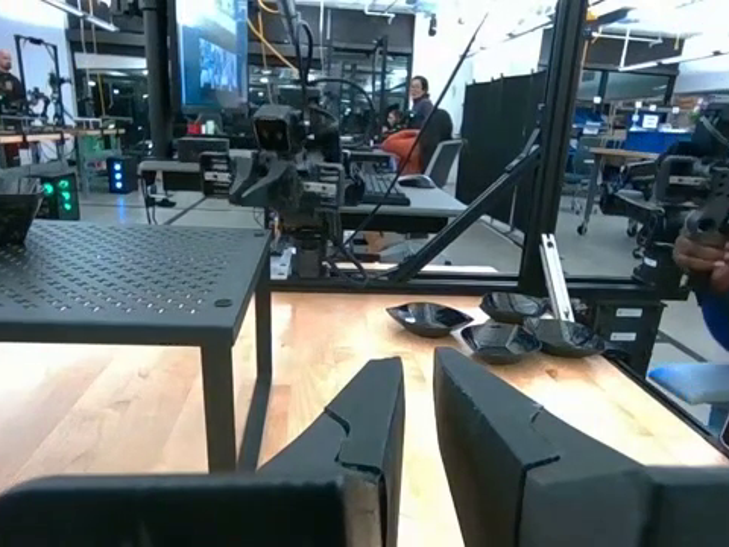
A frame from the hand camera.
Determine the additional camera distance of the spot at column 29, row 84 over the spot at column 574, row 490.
It's 403.9 centimeters deeper.

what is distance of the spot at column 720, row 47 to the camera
It's roughly 406.8 centimeters from the lens.

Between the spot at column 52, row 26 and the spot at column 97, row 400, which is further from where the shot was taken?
the spot at column 52, row 26

